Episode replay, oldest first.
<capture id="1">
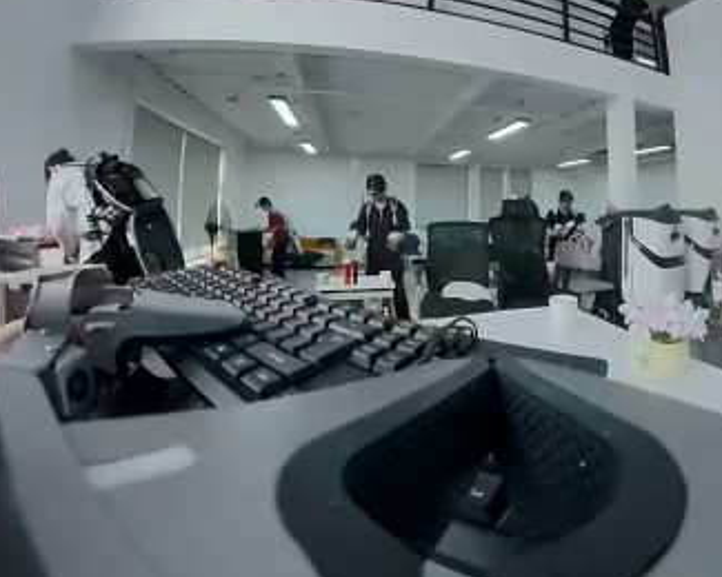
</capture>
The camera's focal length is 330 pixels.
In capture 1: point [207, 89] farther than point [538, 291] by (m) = 1.49
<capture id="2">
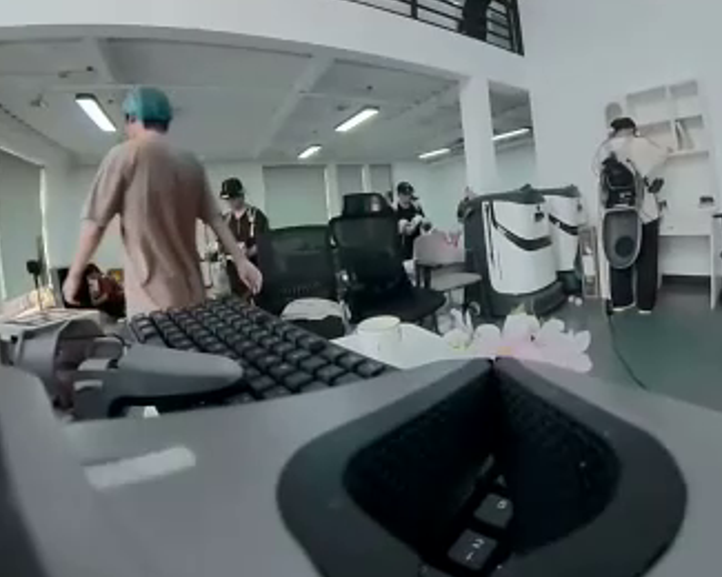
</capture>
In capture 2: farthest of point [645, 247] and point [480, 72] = point [480, 72]
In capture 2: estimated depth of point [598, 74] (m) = 1.96
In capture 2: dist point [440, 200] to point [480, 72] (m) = 3.05
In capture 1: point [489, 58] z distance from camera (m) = 2.06
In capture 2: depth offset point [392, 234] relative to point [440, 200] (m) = -3.30
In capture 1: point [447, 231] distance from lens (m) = 2.30
